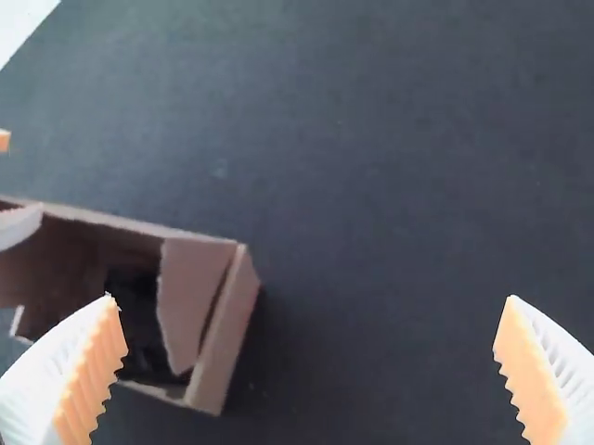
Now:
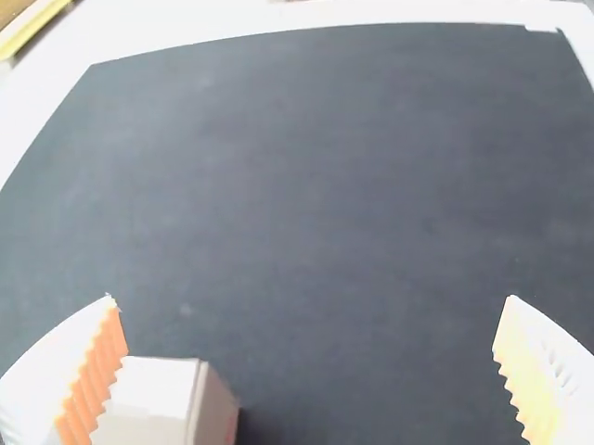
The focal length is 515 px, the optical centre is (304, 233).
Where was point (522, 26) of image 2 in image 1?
out of view
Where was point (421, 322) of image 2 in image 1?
[455, 236]
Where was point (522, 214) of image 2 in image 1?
[567, 155]
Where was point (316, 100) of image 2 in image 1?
out of view
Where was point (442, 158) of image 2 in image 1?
[500, 74]
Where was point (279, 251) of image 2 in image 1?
[324, 127]
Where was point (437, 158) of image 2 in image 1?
[496, 72]
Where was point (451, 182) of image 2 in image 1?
[506, 100]
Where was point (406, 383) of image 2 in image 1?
[430, 297]
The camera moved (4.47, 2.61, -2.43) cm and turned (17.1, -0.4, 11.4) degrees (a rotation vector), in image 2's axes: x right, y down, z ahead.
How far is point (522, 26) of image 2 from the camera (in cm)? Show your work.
Match in image 1: out of view, so can't triangulate
Depth: about 82.7 cm
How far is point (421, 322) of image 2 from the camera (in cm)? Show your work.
Match in image 1: (455, 236)
Lens distortion: too large to triangulate
Depth: about 46.9 cm
